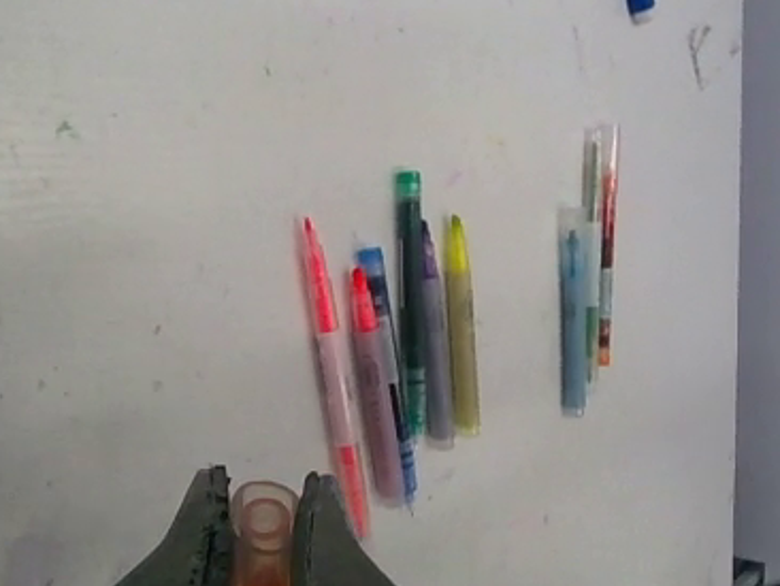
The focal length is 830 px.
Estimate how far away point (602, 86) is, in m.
0.480
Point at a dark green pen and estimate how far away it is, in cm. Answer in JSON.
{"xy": [408, 182], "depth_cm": 35.4}
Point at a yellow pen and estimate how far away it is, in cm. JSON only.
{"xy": [455, 258], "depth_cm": 38.3}
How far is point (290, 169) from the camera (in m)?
0.314
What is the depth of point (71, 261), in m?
0.252
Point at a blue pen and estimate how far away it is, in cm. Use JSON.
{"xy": [574, 288], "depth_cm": 46.2}
